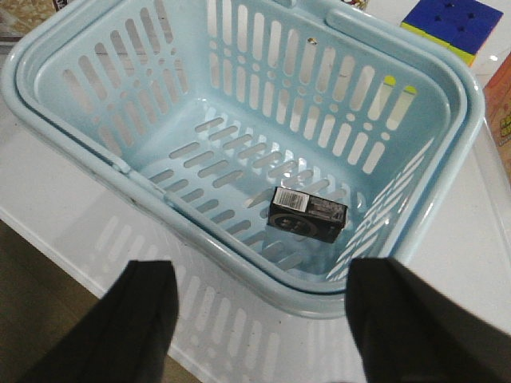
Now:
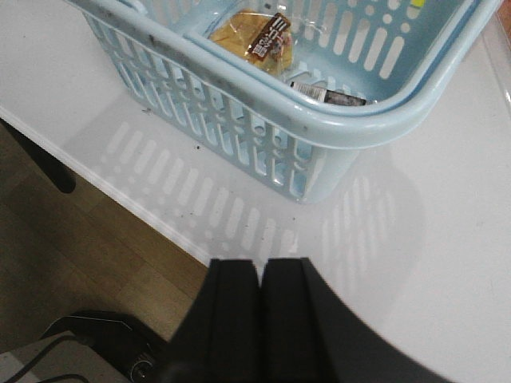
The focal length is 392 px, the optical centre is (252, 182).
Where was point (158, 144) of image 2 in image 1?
[146, 239]
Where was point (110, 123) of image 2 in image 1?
[99, 217]
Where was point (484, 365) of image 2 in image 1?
out of view
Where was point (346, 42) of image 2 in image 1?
[330, 138]
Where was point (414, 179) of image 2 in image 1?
hidden
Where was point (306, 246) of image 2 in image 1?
[292, 353]
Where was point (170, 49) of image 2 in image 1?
[150, 212]
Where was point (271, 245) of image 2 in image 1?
[256, 352]
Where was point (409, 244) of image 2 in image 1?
hidden
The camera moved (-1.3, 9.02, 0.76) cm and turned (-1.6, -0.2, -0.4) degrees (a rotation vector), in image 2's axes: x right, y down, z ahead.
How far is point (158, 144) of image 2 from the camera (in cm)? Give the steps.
Match in image 1: (146, 239)
Lens distortion: small
Corrected for the turn = (146, 239) rotated by (1.6, 0.2, 0.4) degrees = (147, 227)
Shift in y = 227 - 144 = 83 px
Pixels from centre = 227 - 182 = 45 px
Depth = (focal length * move down - pixels from centre * move ahead) / shift = (392 * 9.02 - 45 * 0.76) / 83 = (3535.84 - 34.2) / 83 = 3501.64 / 83 = 42.2 cm
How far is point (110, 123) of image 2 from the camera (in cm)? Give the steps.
Match in image 1: (99, 217)
Lens distortion: small
Corrected for the turn = (99, 217) rotated by (1.6, 0.2, 0.4) degrees = (101, 205)
Shift in y = 205 - 123 = 82 px
Pixels from centre = 205 - 182 = 23 px
Depth = (focal length * move down - pixels from centre * move ahead) / shift = (392 * 9.02 - 23 * 0.76) / 82 = (3535.84 - 17.48) / 82 = 3518.36 / 82 = 42.9 cm
